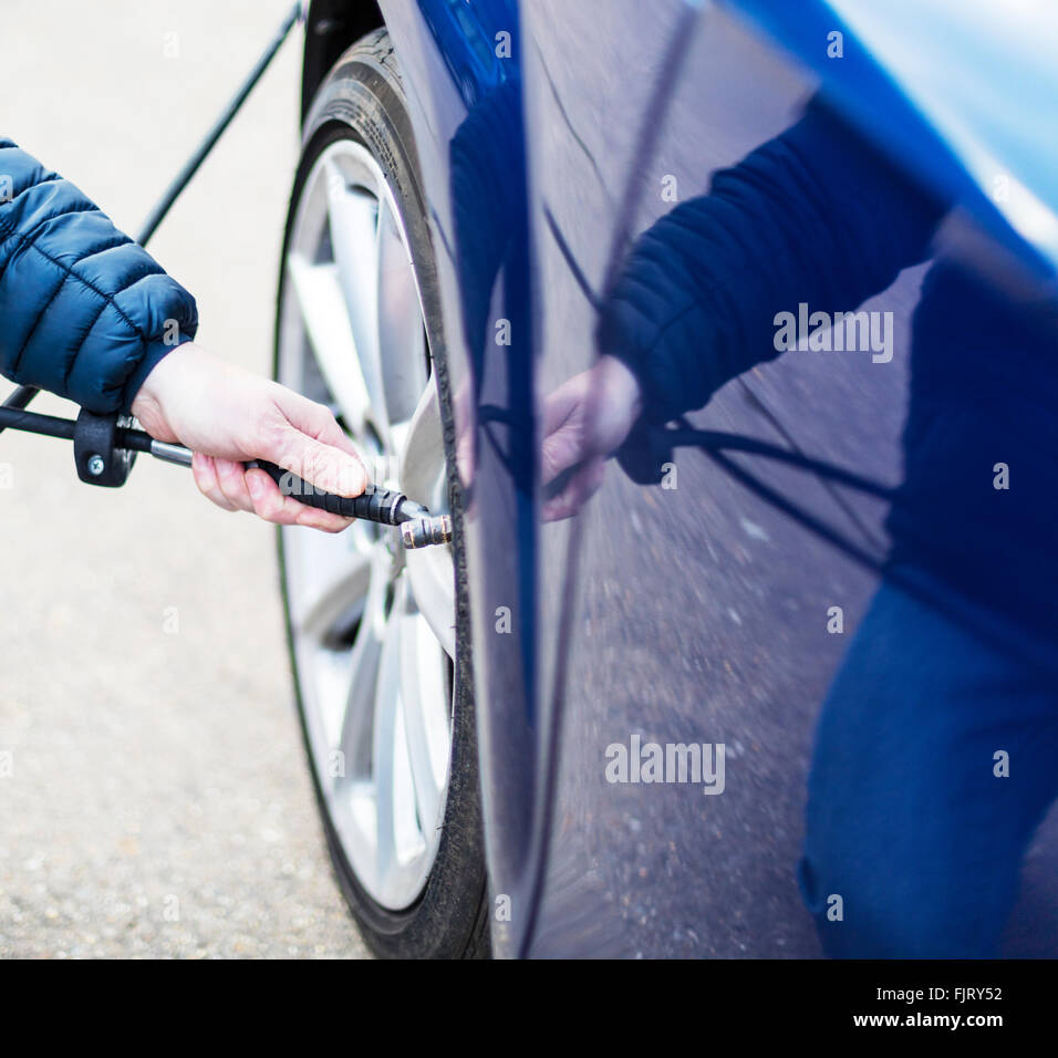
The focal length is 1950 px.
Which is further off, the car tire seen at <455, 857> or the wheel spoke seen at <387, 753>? wheel spoke
